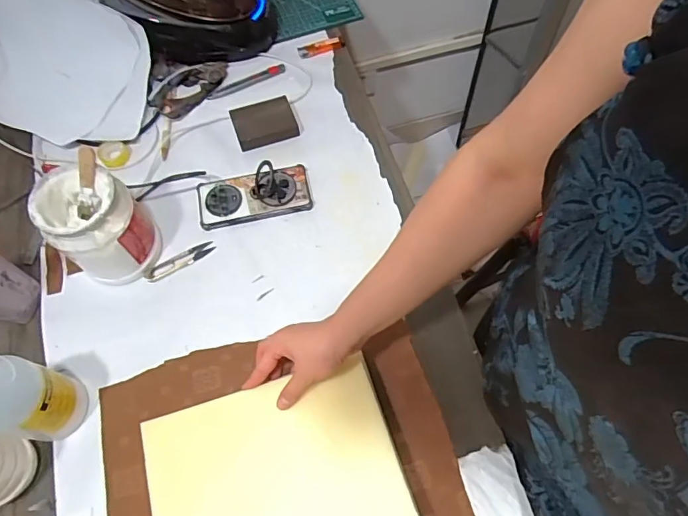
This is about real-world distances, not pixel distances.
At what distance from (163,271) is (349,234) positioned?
28.3 cm

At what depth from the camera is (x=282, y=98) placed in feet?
2.85

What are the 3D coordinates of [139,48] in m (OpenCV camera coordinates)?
(-0.362, -0.371, 0.848)

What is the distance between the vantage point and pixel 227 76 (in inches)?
35.71

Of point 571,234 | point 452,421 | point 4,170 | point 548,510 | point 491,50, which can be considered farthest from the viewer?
point 491,50

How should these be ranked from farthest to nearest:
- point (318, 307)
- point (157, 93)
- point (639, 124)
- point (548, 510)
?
point (157, 93), point (318, 307), point (548, 510), point (639, 124)

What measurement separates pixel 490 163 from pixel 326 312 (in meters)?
0.37

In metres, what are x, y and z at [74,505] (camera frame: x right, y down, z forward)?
(-0.321, 0.294, 0.570)

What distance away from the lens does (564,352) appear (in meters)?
0.27

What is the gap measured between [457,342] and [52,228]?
53.1 cm

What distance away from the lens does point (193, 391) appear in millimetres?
630

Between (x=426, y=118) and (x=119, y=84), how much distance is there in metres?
1.19

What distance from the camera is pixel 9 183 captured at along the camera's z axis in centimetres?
79.6

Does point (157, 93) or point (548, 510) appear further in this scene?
point (157, 93)

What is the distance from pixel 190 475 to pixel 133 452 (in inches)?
4.66

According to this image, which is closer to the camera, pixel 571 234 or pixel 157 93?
pixel 571 234

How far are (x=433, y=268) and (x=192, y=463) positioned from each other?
0.35 meters

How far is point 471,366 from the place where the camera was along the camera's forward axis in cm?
64.0

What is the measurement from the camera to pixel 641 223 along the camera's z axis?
202 mm

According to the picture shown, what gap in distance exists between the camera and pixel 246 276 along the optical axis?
70.1 cm

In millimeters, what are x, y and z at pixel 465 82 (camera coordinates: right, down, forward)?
(435, -629, 1714)

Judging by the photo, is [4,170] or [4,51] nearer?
[4,170]

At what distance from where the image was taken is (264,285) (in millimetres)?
693
